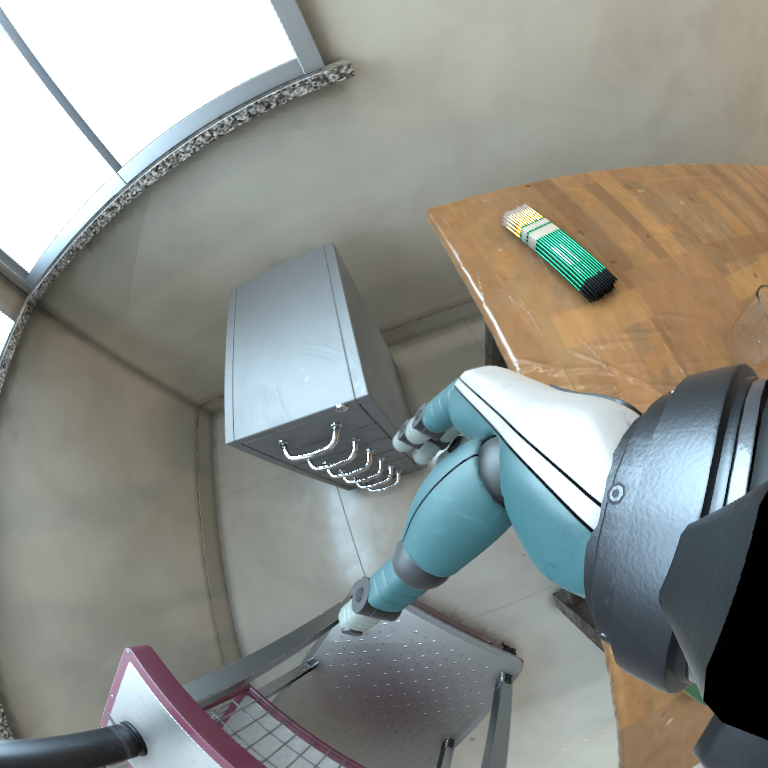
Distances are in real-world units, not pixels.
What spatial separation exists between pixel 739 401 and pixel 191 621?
4.312 feet

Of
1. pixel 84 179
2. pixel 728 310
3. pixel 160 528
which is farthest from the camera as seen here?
pixel 160 528

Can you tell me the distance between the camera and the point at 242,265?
0.787m

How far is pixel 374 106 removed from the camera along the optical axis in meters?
0.509

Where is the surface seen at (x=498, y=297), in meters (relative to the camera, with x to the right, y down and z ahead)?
(0.147, -0.111, 0.395)

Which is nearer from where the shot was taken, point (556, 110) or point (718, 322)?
point (718, 322)

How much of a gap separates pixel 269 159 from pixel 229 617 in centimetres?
147.1

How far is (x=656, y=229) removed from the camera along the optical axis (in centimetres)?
37.1

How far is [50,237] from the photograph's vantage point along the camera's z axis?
458 mm

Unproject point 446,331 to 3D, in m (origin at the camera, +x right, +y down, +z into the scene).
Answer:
(0.239, -0.201, 1.236)

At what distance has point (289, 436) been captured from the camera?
0.570 meters

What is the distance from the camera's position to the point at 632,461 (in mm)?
43

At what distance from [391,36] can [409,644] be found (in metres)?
1.391

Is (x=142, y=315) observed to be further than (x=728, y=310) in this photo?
Yes

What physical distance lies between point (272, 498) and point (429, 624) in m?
0.721

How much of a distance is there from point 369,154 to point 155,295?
690 millimetres

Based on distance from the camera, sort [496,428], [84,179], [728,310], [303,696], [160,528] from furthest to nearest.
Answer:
[160,528] > [303,696] > [84,179] > [728,310] > [496,428]

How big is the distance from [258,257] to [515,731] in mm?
1636

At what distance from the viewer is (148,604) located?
0.665m

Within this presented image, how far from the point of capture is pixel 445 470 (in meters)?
0.091

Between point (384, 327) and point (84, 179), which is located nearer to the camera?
point (84, 179)

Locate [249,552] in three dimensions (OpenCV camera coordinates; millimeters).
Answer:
(-510, 639, 1067)

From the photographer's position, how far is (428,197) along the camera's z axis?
2.439ft
